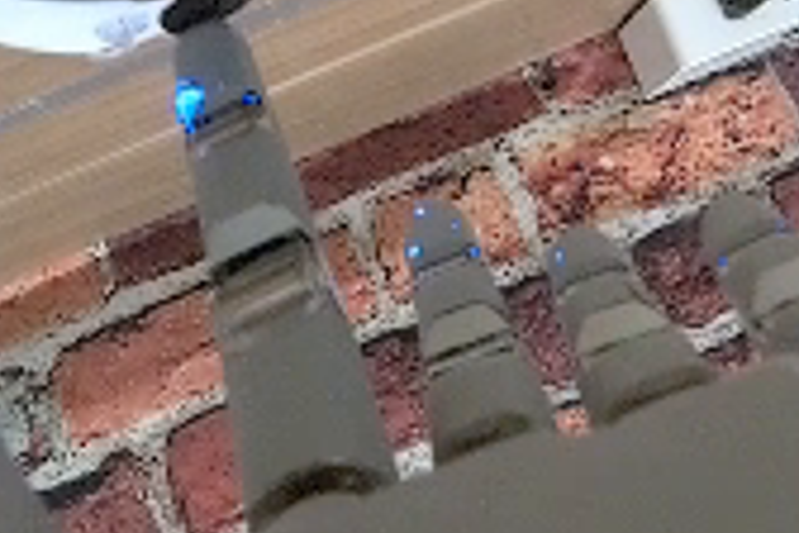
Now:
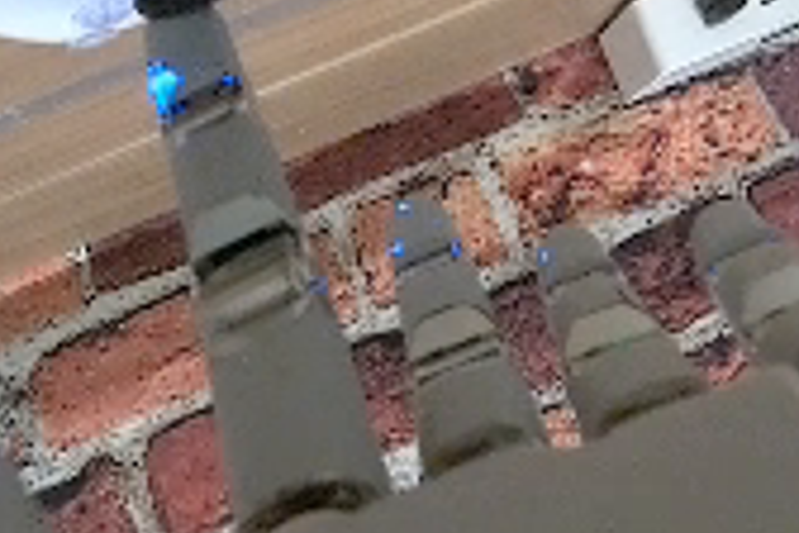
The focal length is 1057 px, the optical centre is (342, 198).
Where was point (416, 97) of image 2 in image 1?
[436, 92]
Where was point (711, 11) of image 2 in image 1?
[731, 6]
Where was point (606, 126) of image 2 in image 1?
[626, 121]
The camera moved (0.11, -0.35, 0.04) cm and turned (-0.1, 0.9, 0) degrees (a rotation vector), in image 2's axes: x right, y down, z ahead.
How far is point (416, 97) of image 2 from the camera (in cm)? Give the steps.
In image 1: (436, 92)
Lens distortion: small, but non-square pixels can throw off triangulation
Depth: about 60.6 cm
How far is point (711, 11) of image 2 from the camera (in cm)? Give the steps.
In image 1: (731, 6)
Lens distortion: small, but non-square pixels can throw off triangulation
Depth: about 57.2 cm
